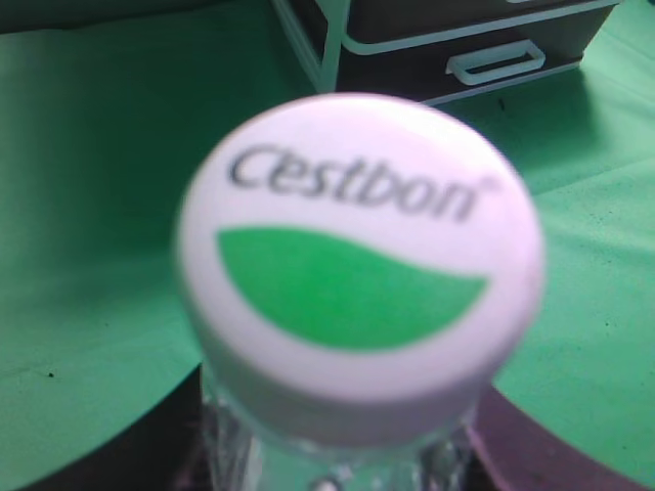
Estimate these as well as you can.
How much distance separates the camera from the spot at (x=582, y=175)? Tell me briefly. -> Estimated at 53.2 cm.
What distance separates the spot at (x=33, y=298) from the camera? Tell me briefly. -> About 40.8 cm.
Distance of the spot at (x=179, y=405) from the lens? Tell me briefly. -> It's roughly 8.3 cm from the lens.
